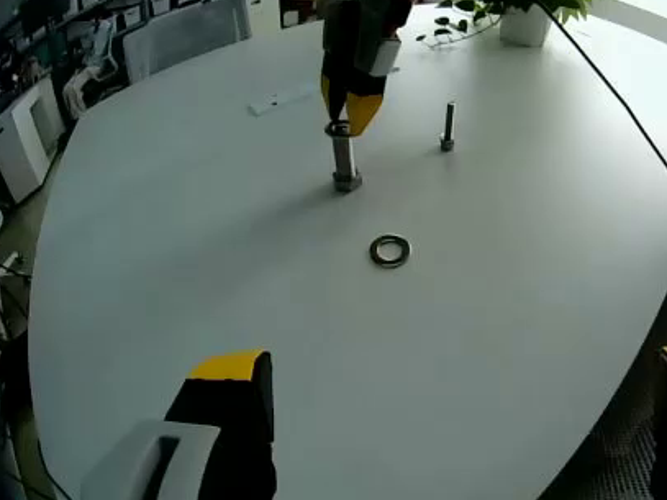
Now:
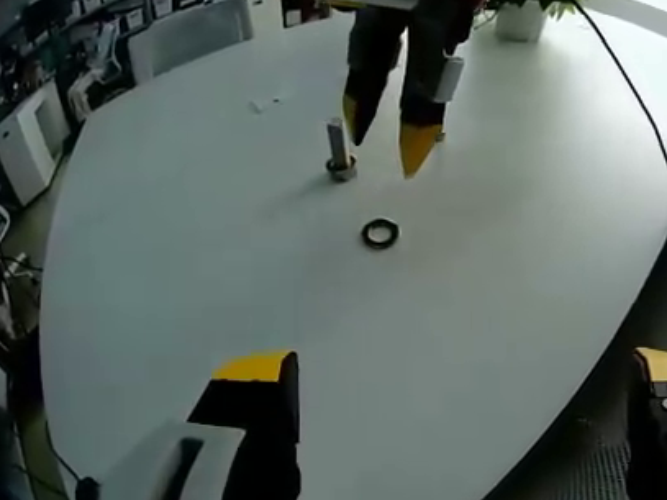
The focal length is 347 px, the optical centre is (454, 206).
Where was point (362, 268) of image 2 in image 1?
[369, 283]
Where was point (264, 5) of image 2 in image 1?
[262, 5]
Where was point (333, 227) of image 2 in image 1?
[337, 239]
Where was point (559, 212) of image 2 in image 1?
[573, 224]
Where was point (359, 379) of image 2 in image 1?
[370, 406]
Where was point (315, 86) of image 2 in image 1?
[315, 87]
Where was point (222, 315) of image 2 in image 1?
[218, 334]
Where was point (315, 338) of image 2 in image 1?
[320, 361]
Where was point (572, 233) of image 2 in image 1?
[587, 247]
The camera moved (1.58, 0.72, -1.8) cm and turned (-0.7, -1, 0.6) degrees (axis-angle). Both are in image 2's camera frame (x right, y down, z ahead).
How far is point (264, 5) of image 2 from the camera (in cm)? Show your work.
In image 1: (262, 5)
Lens distortion: too large to triangulate
Estimated depth ≈ 194.5 cm
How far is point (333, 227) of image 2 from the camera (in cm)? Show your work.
In image 1: (337, 239)
Lens distortion: small
Corrected for the turn = (337, 239) rotated by (0.7, 1, -0.6) degrees = (344, 236)
Parallax in x = 344 − 333 = 11 px
Pixels from centre = 344 − 454 = -110 px
Depth = (focal length × move right − pixels from centre × move ahead) ÷ parallax = (347 × 1.58 − (-110) × (-1.8)) ÷ 11 = (548.26 − 198) ÷ 11 = 350.26 ÷ 11 = 31.8 cm
